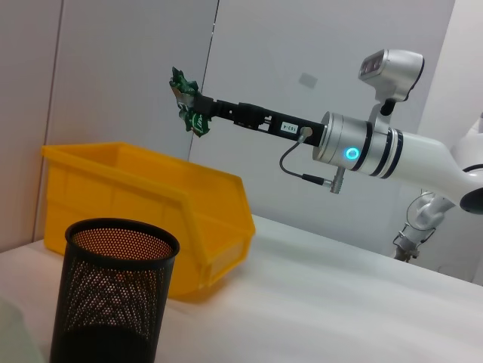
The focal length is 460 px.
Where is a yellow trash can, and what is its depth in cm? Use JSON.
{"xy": [151, 201], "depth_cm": 46.7}
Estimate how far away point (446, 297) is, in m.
0.661
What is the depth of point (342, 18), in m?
0.804
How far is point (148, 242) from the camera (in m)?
0.385
